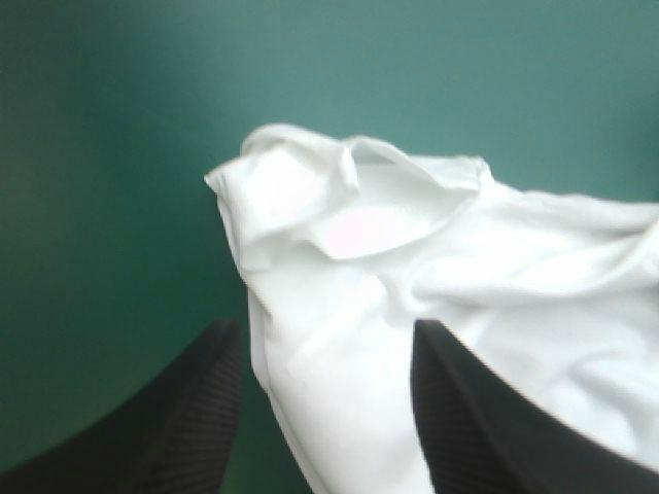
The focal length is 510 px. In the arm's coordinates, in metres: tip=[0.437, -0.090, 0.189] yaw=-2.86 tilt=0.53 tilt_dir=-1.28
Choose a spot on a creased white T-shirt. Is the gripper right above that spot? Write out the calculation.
Creased white T-shirt: at (360, 239)
Going straight down, the gripper lands at: (331, 333)
Gap right in the picture ≈ 0.014 m
Gap up in the picture ≈ 0.041 m
Picture right, in the arm's axes = (cos(yaw), sin(yaw)) = (cos(-2.86), sin(-2.86)) = (-0.961, -0.278)
Picture up, in the arm's axes = (-sin(yaw), cos(yaw)) = (0.278, -0.961)
Move = gap right · picture right + gap up · picture up = 0.014 · (-0.961, -0.278) + 0.041 · (0.278, -0.961) = (-0.002, -0.043) m
Goal = tip + move = (0.437, -0.090) + (-0.002, -0.043) = (0.435, -0.133) m
Distance to move = √((-0.002)² + (-0.043)²) = 0.043 m
Lined up (within 0.02 m)? 0.043 ≥ 0.02, so no
